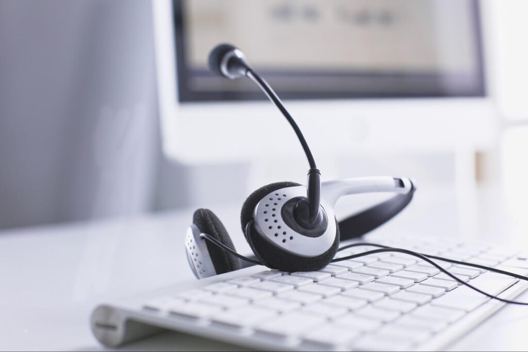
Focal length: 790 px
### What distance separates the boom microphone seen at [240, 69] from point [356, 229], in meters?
0.173

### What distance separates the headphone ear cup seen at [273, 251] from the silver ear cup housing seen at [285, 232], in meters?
0.014

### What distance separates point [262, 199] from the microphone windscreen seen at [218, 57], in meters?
0.112

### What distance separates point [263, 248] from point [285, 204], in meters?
0.032

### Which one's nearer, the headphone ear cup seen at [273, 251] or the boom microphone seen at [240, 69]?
headphone ear cup

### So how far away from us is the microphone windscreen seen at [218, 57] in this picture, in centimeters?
52.4

